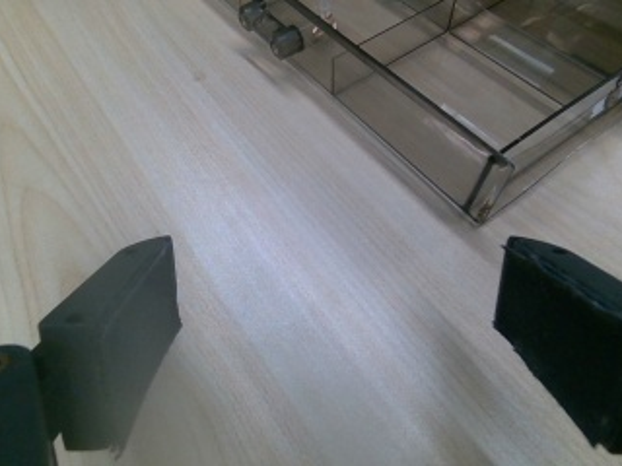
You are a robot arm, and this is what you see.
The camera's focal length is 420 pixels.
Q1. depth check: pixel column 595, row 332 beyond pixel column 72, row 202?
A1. No.

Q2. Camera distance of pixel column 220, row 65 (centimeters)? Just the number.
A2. 18.3

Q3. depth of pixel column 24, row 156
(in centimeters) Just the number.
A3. 15.5

